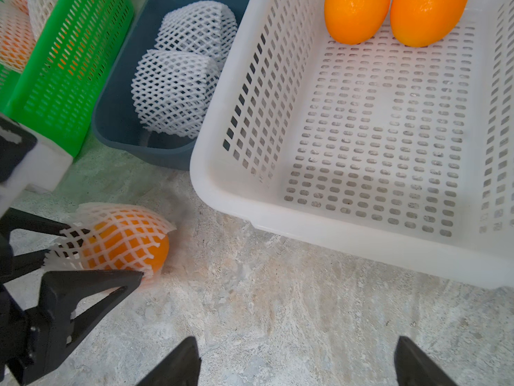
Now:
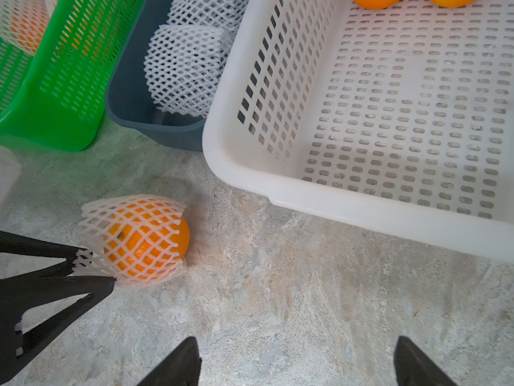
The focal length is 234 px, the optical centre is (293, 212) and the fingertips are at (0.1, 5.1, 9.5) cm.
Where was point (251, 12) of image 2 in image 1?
[238, 48]
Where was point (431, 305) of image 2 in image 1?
[401, 314]
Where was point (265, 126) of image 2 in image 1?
[249, 151]
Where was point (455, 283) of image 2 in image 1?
[421, 294]
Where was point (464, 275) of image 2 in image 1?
[429, 286]
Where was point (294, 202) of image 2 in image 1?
[275, 227]
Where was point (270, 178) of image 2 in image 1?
[253, 204]
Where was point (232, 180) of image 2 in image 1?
[217, 205]
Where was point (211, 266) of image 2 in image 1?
[197, 282]
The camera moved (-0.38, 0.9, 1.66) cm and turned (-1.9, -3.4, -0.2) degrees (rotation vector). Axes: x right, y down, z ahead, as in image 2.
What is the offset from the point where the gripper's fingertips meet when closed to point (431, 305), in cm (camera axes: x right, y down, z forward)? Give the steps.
Same point in image 1: (401, 314)
Lens distortion: small
Without the rotation = (401, 314) rotated by (1.9, 3.4, 0.2) degrees = (416, 308)
Shift in x = 416 - 431 = -15 px
Pixels from centre = 416 - 293 = 123 px
Depth = (focal length × move right - pixels from centre × move ahead) / shift = (234 × (-0.38) - 123 × 1.66) / (-15) = (-88.92 - 204.18) / (-15) = -293.1 / (-15) = 19.5 cm
Right of the camera ≈ 11.6 cm
Down from the camera ≈ 7.2 cm
From the fingertips = (right, down, depth) - fingertips = (11.6, 7.2, 19.5) - (0.1, 5.1, 9.5) = (11.5, 2.1, 10.0) cm
If I closed now, would that point be between the fingertips? no
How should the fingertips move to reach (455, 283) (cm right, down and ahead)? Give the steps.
Same point in image 1: (421, 294)
Lens distortion: small
Without the rotation = (421, 294) rotated by (1.9, 3.4, 0.2) degrees = (438, 289)
Shift in x = 438 - 455 = -17 px
Pixels from centre = 438 - 293 = 145 px
Depth = (focal length × move right - pixels from centre × move ahead) / shift = (234 × (-0.38) - 145 × 1.66) / (-17) = (-88.92 - 240.7) / (-17) = -329.62 / (-17) = 19.4 cm
Right of the camera ≈ 13.5 cm
Down from the camera ≈ 5.5 cm
From the fingertips = (right, down, depth) - fingertips = (13.5, 5.5, 19.4) - (0.1, 5.1, 9.5) = (13.4, 0.4, 9.9) cm
If I closed now, would that point be between the fingertips? no
